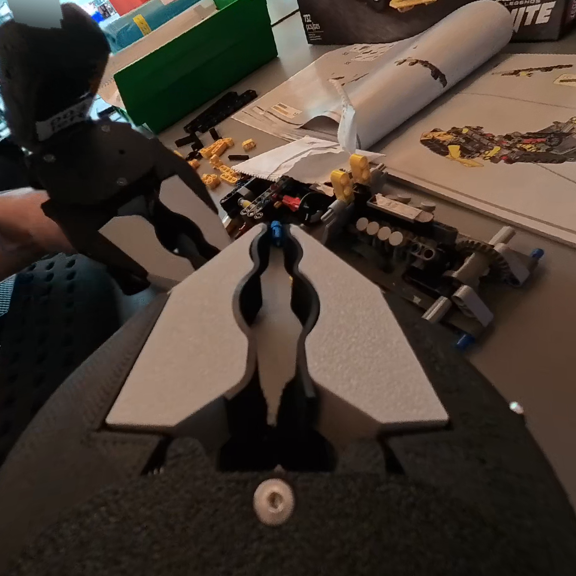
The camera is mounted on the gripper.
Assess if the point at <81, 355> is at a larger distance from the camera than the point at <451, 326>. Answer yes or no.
yes
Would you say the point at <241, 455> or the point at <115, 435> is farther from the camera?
point at <241, 455>
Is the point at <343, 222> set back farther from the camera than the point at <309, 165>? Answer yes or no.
no
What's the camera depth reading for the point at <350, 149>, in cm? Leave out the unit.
23.5
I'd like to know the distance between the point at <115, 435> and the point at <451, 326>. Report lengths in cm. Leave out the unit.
16.7
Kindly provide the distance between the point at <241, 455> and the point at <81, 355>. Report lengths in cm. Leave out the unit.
14.0
